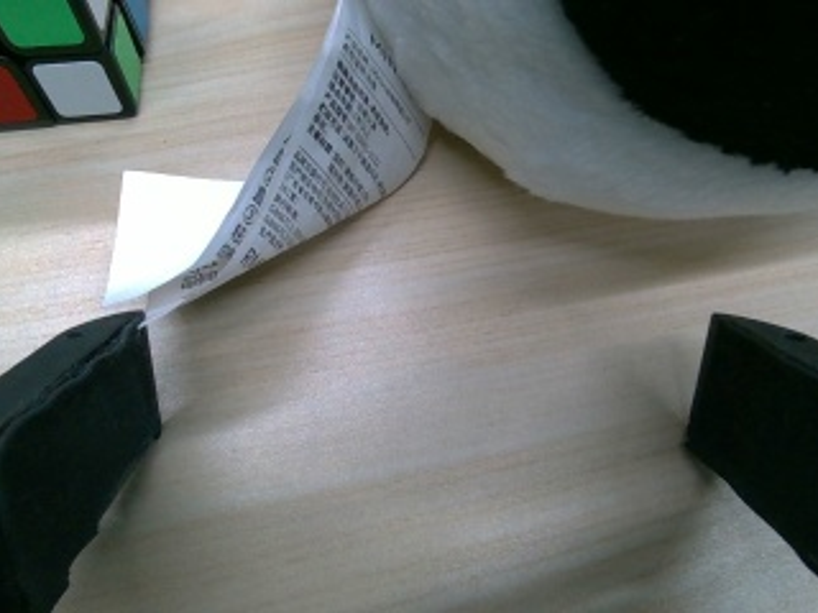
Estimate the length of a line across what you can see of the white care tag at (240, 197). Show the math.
Real span ≈ 6.9 cm
Endpoints: (112, 302), (394, 74)
Span in pixels = √((394 - 112)² + (302 - 74)²) = 363 px
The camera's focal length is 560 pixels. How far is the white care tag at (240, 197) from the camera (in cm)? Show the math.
Distance = focal length · real span / span in pixels = 560 · 6.9 / 363 = 10.6 cm
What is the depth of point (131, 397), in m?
0.077
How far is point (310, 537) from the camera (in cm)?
8.8
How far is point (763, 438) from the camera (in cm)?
7.3
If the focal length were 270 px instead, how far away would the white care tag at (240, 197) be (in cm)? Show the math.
Distance = focal length · real span / span in pixels = 270 · 6.9 / 363 = 5.1 cm
